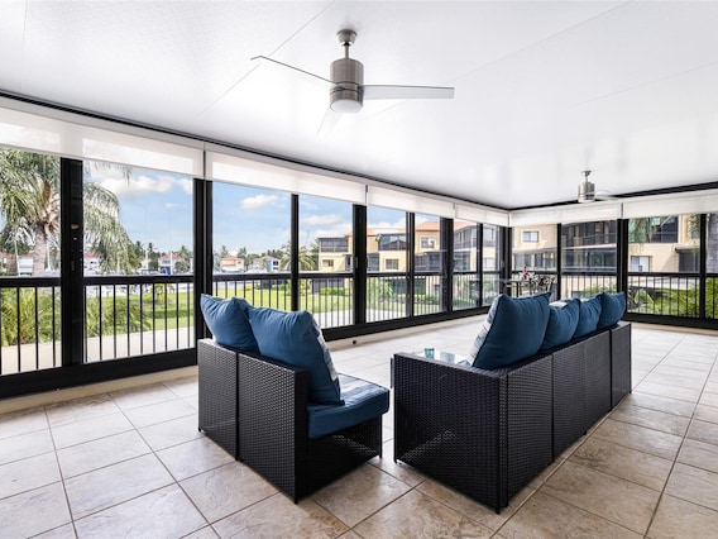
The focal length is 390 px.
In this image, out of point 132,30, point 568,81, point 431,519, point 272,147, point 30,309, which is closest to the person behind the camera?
point 431,519

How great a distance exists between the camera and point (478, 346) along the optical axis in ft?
6.16

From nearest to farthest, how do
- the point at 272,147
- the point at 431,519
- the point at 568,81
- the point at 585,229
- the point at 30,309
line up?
the point at 431,519, the point at 568,81, the point at 30,309, the point at 272,147, the point at 585,229

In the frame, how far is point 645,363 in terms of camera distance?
422 cm

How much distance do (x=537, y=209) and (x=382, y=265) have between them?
3821 millimetres

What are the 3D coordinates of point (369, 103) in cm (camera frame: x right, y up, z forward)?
(8, 128, 297)

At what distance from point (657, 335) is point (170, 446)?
656cm

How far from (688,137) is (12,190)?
19.6 ft

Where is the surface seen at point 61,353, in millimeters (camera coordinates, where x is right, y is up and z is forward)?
(-2480, -699, 3192)

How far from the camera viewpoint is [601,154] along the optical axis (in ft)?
14.2

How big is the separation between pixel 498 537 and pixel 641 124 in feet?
11.7

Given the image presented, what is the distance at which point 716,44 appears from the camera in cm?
218

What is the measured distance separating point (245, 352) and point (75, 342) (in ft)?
6.59

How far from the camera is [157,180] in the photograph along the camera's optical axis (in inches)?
145

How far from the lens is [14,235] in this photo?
2.99m

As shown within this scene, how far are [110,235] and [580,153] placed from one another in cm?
485

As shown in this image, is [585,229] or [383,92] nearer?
[383,92]

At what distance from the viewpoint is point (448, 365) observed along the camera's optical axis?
6.18 feet

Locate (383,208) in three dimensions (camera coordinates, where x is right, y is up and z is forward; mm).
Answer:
(358, 895, 5637)

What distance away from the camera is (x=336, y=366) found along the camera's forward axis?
13.4 ft

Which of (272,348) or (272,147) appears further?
(272,147)

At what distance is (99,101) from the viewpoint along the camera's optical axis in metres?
2.95
